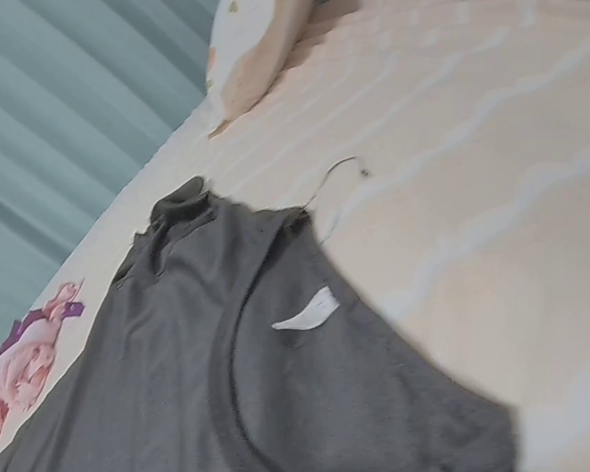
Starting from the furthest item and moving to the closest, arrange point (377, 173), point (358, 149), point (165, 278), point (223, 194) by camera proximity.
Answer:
point (223, 194) → point (165, 278) → point (358, 149) → point (377, 173)

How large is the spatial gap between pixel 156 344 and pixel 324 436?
169 millimetres

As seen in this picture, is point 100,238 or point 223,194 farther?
point 100,238

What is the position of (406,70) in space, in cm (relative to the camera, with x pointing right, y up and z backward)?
(9.2, 14.0, -29.3)

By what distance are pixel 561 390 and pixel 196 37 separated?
163.6 centimetres

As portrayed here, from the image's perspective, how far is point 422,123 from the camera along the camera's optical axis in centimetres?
22.3

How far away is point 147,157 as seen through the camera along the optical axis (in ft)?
5.120

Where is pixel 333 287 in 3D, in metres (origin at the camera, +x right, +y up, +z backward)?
(0.018, -0.024, -0.170)

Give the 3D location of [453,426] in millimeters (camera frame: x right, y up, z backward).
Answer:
(47, -53, -90)

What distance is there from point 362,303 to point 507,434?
0.079 meters

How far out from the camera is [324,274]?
0.590 ft

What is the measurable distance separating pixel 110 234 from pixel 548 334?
2.825ft

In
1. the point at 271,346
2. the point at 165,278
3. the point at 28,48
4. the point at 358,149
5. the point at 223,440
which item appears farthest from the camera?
the point at 28,48

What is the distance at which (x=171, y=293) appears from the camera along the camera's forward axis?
276 mm

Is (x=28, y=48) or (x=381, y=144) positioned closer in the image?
(x=381, y=144)

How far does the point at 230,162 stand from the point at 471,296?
1.178 ft

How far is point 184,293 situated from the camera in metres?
0.258

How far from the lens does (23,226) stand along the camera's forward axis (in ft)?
5.091

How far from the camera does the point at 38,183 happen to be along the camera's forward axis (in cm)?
148.3

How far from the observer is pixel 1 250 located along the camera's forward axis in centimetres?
153.2

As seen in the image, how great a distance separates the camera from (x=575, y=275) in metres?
0.099

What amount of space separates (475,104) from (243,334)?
18.4 centimetres

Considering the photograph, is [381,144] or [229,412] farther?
[381,144]
